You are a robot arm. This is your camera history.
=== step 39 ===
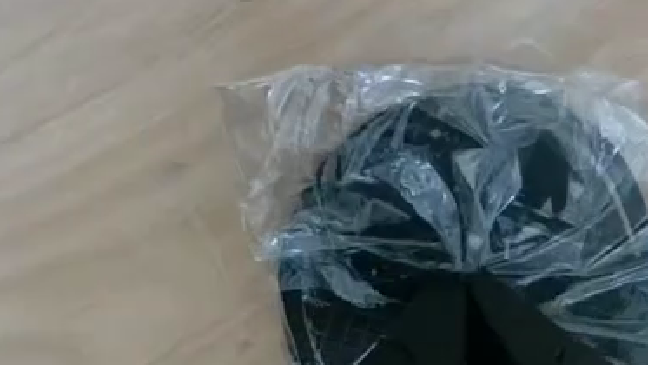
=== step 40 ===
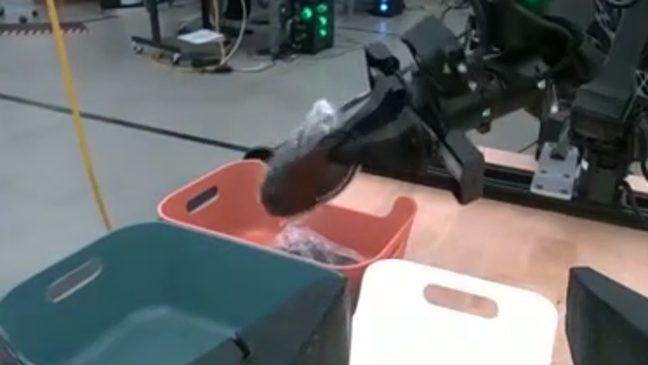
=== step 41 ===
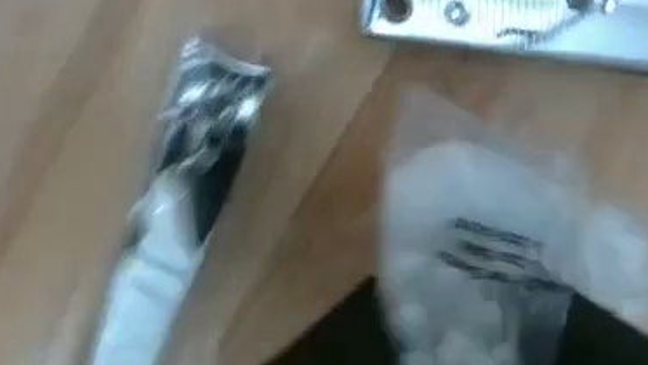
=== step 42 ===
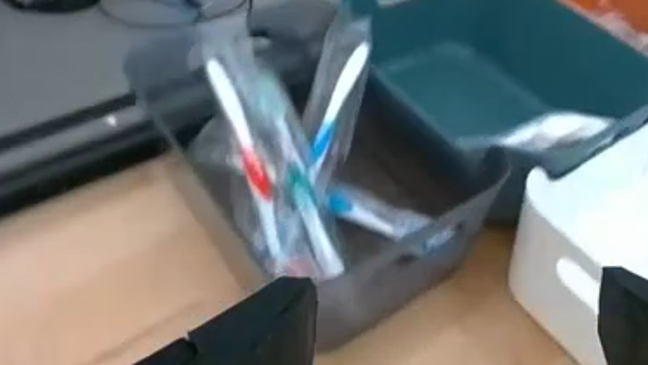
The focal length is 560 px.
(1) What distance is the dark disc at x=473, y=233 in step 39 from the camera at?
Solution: About 10.5 cm from the camera.
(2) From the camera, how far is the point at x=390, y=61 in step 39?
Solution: About 10.3 cm.
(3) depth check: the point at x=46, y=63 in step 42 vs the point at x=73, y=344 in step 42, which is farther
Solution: The point at x=46, y=63 in step 42, it's more distant.
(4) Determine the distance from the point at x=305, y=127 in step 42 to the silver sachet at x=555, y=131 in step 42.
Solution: Around 15.0 cm.
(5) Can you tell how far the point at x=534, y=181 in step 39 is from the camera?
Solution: Roughly 10.6 cm.
